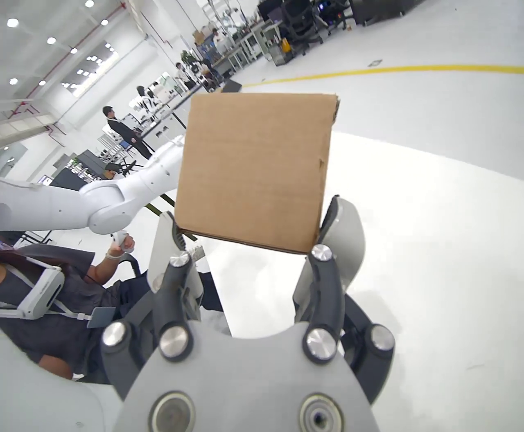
<question>Determine the physical width of the carton. Use mm. Number only.</question>
<answer>77</answer>
<question>I want to know how far the carton at (253, 167) is from the seated person at (87, 294). Use mm. Number only.</question>
<answer>894</answer>
